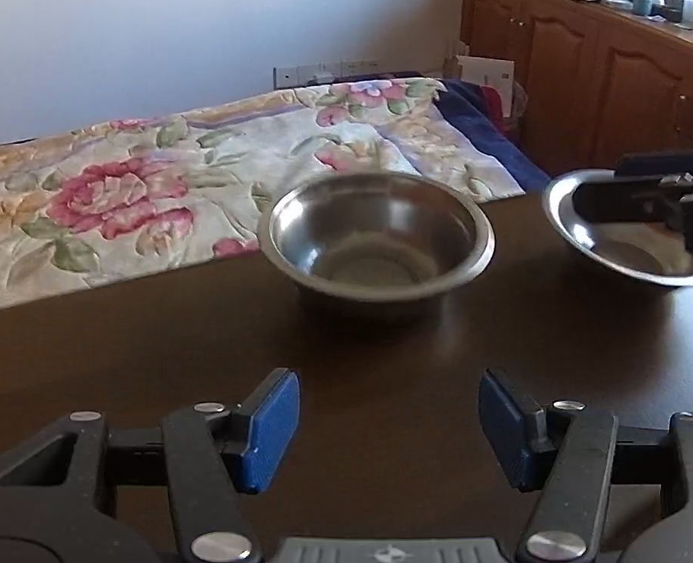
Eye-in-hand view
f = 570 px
<question>Straight-line distance, the deeper bowl at column 380, row 244 to the dark wooden table at column 7, row 408?
a. 9.3 inches
b. 16.2 inches
c. 28.5 inches</question>
<answer>a</answer>
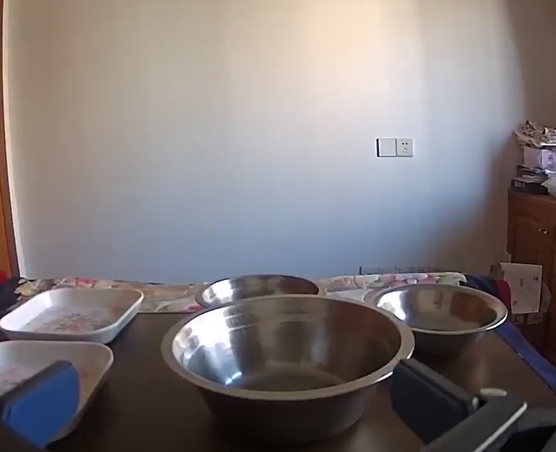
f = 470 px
<question>Straight-line distance, the point at column 352, row 97 to the big bowl at column 288, row 360?
a. 50.4 inches
b. 24.3 inches
c. 35.0 inches
d. 72.7 inches</question>
<answer>d</answer>
